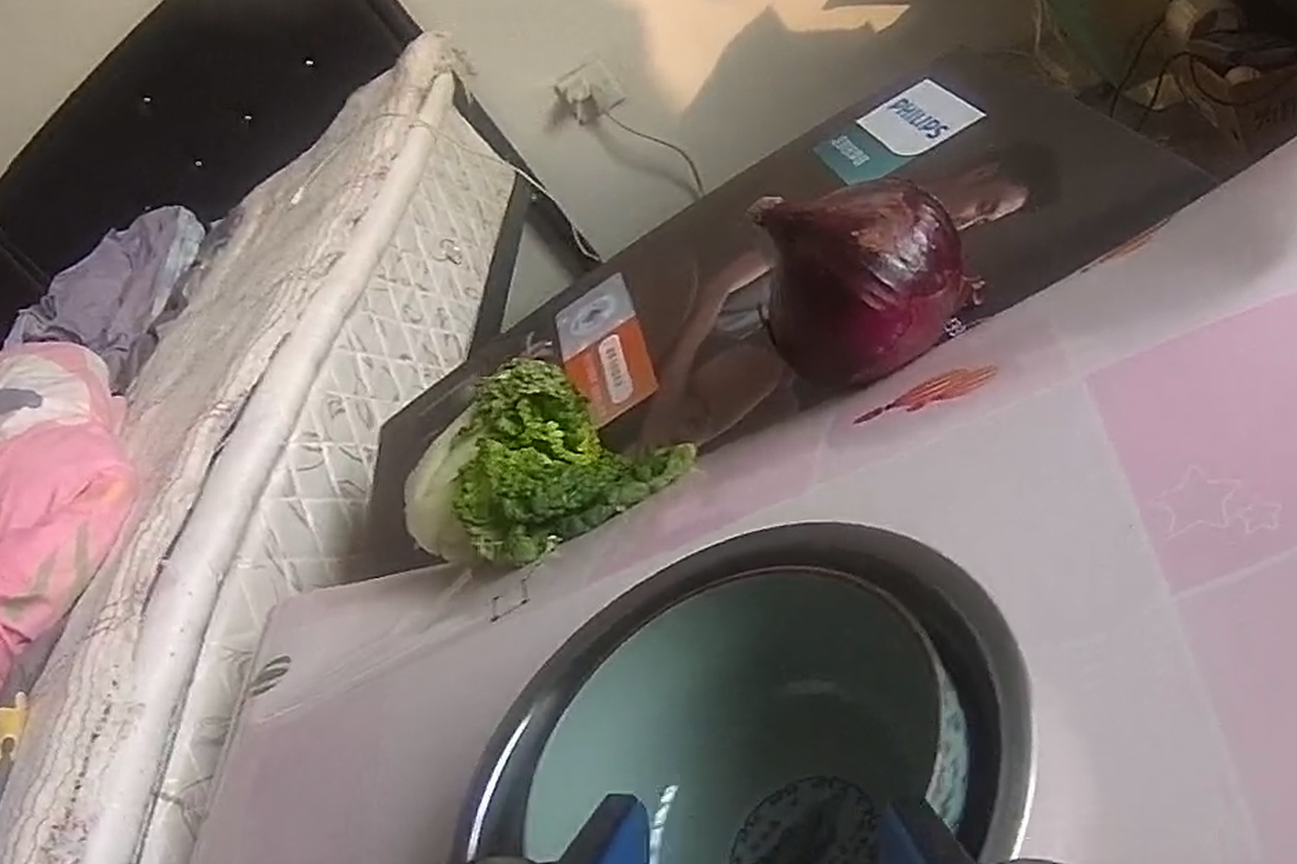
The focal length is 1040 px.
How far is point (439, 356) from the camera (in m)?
1.14
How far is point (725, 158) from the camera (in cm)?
170.1
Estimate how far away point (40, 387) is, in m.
0.89
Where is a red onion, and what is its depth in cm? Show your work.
Location: (869, 275)
Edge pixels: (771, 299), (963, 267)
Apparent size = √((963 - 771)² + (299 - 267)²) = 195 px
Physical size ≈ 8.8 cm
Depth = focal length × physical size / apparent size = 1040 × 8.8 / 195 = 46.9 cm
